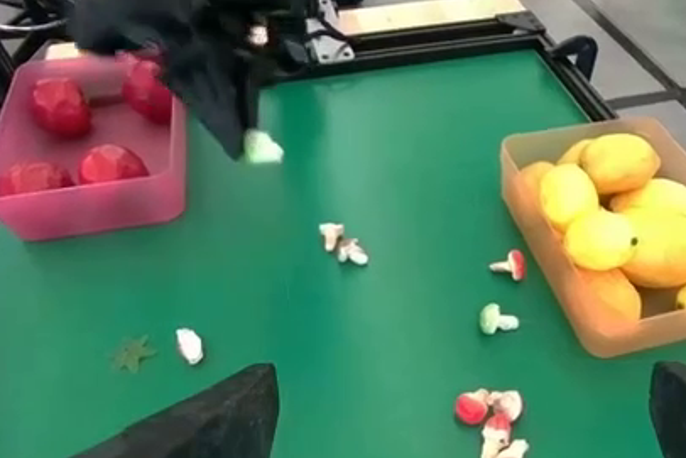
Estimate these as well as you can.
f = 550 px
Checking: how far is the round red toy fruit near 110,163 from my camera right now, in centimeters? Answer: The camera is 57 centimeters from the round red toy fruit near 110,163.
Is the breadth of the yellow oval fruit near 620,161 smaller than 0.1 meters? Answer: yes
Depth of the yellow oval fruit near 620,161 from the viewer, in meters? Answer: Roughly 0.53 meters from the viewpoint.
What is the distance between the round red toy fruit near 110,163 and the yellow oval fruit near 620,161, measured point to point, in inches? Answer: It's about 20 inches.
